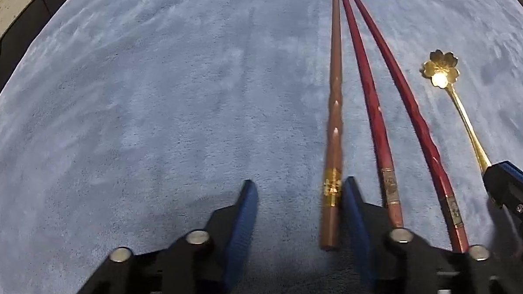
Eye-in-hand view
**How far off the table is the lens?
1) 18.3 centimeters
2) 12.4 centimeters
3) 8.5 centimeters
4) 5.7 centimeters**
2)

